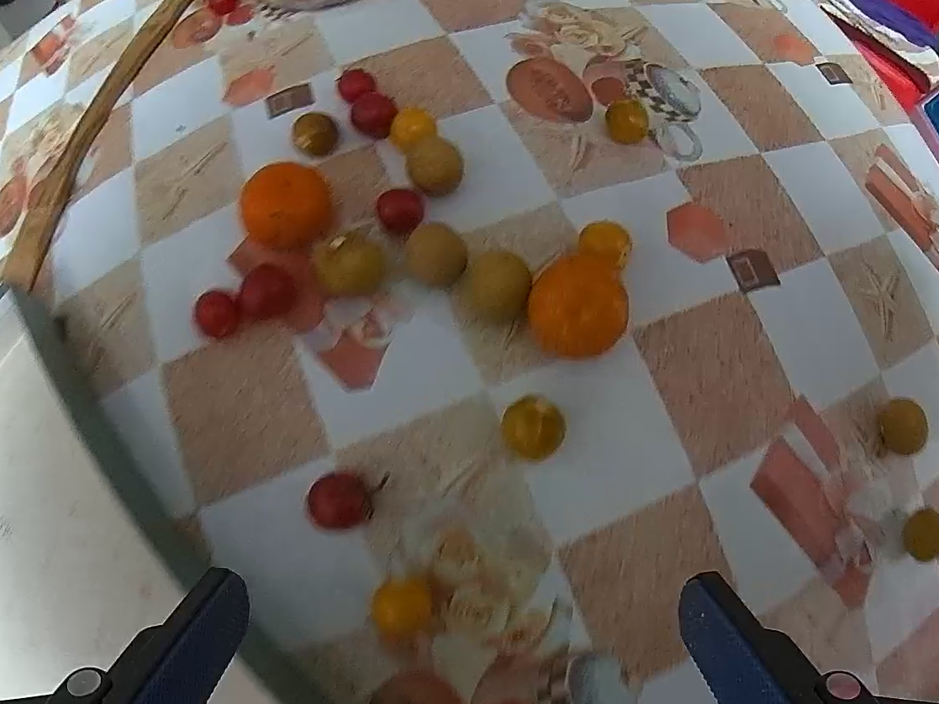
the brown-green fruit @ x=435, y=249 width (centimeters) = 2.5
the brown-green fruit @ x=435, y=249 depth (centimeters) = 18.8
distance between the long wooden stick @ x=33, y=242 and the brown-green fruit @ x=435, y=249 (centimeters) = 24.0
